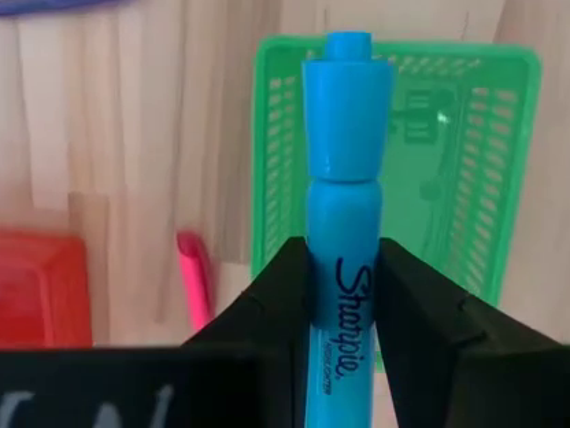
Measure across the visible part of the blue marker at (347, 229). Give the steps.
Real size ≈ 1.5 cm
Edges: (307, 229), (378, 229)
Size in pixels = 378 - 307 = 71 px
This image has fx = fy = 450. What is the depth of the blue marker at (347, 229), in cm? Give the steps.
Depth = focal length * real size / size in pixels = 450 * 1.5 / 71 = 9.5 cm
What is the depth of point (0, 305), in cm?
29.0
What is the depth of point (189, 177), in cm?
25.7
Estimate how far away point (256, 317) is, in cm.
6.6
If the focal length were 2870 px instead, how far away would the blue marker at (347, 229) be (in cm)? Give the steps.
Depth = focal length * real size / size in pixels = 2870 * 1.5 / 71 = 60.6 cm
